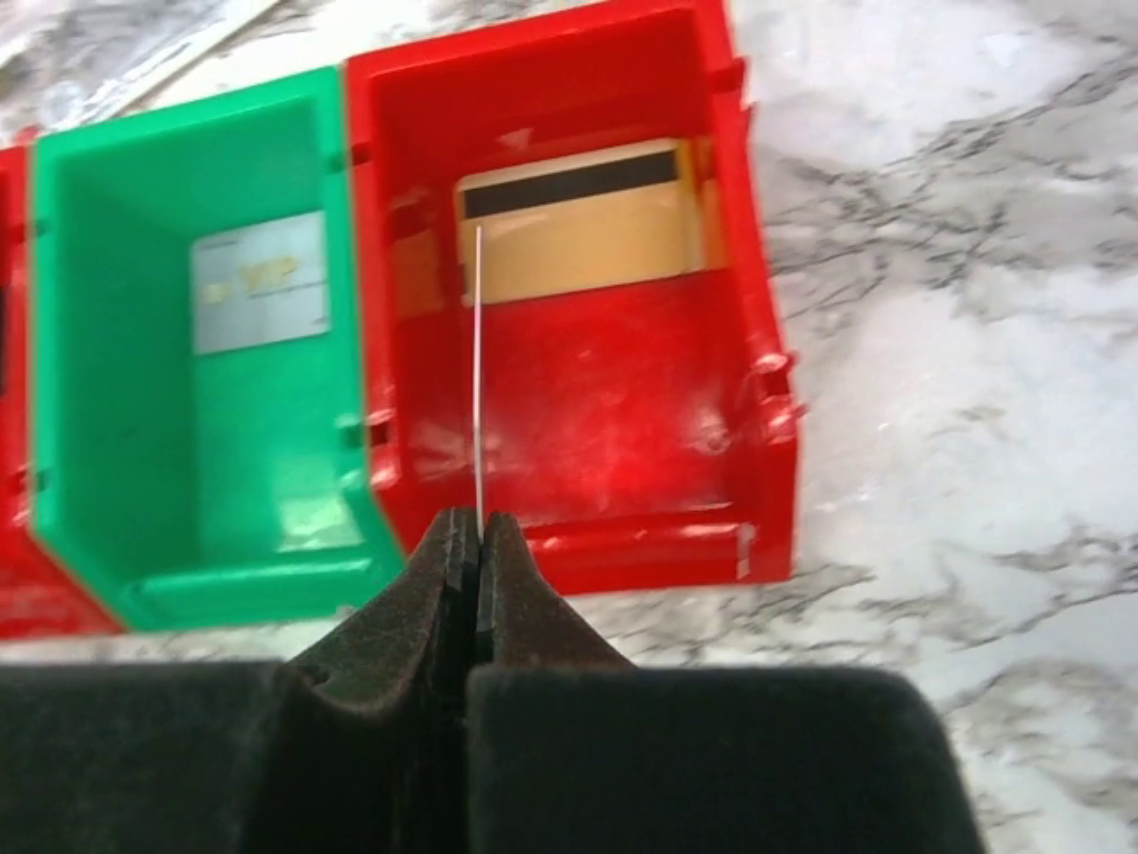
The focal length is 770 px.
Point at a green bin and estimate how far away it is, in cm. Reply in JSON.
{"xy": [210, 520], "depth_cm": 32.3}
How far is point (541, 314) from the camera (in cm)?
30.1
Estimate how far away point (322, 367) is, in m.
0.320
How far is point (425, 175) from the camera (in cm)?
28.2
